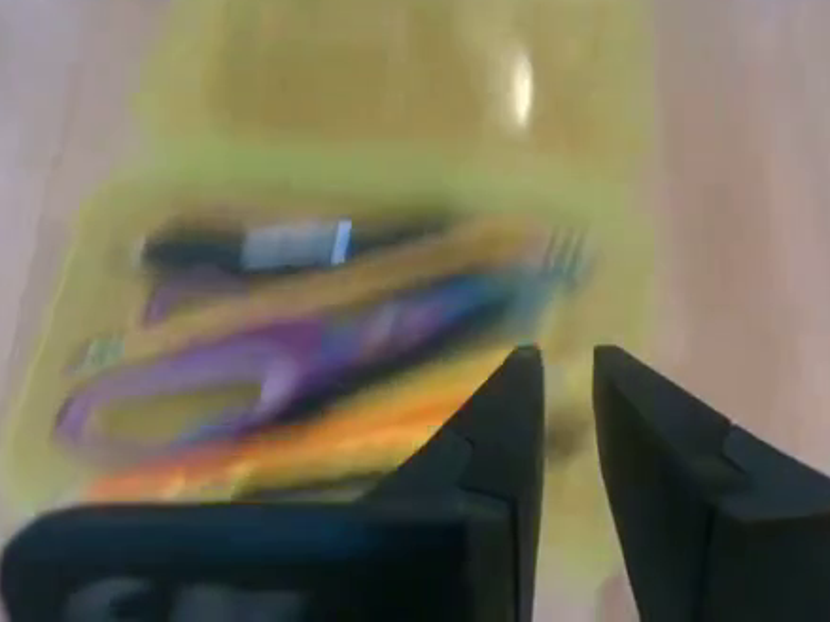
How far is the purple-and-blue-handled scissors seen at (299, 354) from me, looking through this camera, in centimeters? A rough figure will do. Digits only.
23
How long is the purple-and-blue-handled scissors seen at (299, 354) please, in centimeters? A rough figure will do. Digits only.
18
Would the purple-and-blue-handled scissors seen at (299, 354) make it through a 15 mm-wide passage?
no
